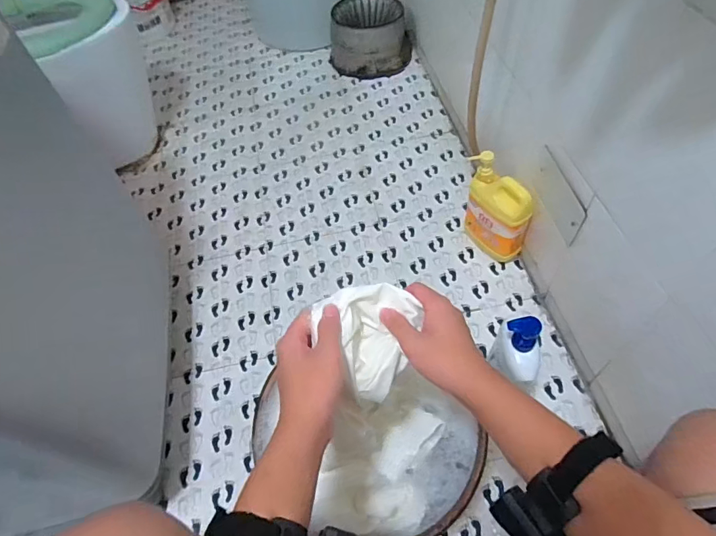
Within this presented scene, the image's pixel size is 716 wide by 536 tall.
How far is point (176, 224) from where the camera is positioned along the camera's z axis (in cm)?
124.8

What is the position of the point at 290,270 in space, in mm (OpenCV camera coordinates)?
(-166, 6, 1127)

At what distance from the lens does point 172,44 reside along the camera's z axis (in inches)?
70.04

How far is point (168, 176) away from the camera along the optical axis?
136.9 centimetres

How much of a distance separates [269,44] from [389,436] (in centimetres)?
159.8

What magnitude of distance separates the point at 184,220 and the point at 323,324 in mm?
930

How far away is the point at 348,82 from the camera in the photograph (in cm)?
153.9

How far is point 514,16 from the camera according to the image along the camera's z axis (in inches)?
33.81

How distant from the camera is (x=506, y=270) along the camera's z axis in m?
1.073

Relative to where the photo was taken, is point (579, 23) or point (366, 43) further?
point (366, 43)

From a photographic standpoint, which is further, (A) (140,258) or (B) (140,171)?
(B) (140,171)

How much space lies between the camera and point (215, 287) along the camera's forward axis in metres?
1.120

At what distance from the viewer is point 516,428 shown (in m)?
0.376

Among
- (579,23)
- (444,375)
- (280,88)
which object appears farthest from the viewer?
(280,88)

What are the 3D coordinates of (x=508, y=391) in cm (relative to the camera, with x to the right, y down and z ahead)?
(13.0, 10.6, 39.3)

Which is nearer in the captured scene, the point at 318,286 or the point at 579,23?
the point at 579,23

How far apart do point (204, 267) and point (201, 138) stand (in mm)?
522

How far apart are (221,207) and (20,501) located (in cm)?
76.1

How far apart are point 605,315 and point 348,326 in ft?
1.794

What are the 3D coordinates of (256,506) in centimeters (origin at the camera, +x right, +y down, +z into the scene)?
(-7.4, 17.4, 33.9)

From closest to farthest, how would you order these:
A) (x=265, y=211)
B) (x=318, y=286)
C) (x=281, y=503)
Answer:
(x=281, y=503)
(x=318, y=286)
(x=265, y=211)

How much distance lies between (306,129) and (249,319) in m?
0.670

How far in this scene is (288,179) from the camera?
4.279ft
